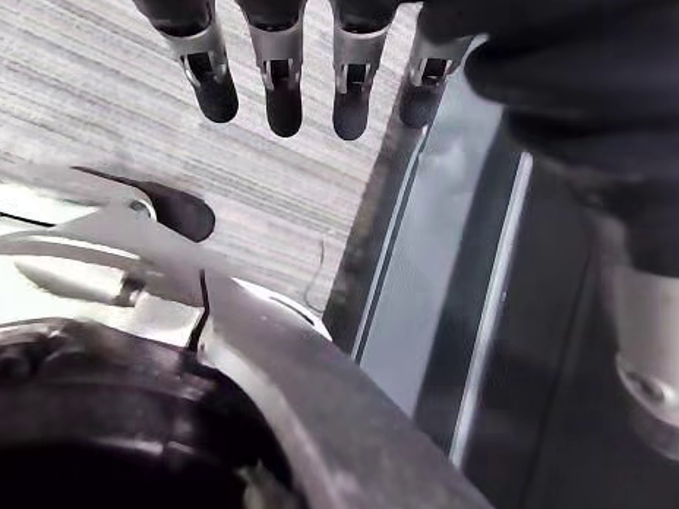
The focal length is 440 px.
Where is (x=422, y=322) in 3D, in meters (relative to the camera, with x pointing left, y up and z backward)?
(-0.101, -0.083, -0.547)

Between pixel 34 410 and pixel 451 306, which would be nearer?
pixel 34 410

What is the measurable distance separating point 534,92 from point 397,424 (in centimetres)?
7.6

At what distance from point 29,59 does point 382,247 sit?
443 mm

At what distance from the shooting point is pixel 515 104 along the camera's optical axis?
71mm

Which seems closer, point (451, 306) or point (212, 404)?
point (212, 404)

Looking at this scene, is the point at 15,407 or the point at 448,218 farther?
the point at 448,218

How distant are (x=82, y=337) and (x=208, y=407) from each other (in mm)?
37

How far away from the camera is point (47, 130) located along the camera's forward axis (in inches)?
19.19

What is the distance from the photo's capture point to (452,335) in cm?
56.5

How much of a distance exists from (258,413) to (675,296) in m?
0.085

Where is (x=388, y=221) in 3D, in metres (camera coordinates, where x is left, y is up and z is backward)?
(-0.059, 0.039, -0.530)

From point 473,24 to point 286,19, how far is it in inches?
2.66

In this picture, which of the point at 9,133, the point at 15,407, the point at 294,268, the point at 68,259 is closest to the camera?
the point at 15,407

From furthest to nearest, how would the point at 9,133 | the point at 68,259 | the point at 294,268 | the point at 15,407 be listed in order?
the point at 294,268 → the point at 9,133 → the point at 68,259 → the point at 15,407

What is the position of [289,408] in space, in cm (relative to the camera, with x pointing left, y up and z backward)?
(1.0, -3.1, -9.1)

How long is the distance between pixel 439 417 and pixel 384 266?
0.674 feet

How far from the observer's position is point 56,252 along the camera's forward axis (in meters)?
0.136

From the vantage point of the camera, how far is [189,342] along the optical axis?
0.384ft

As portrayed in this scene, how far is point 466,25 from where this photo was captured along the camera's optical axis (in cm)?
6.8

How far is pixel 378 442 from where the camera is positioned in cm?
9.2

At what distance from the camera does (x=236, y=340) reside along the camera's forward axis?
113mm

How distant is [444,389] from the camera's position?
1.853ft
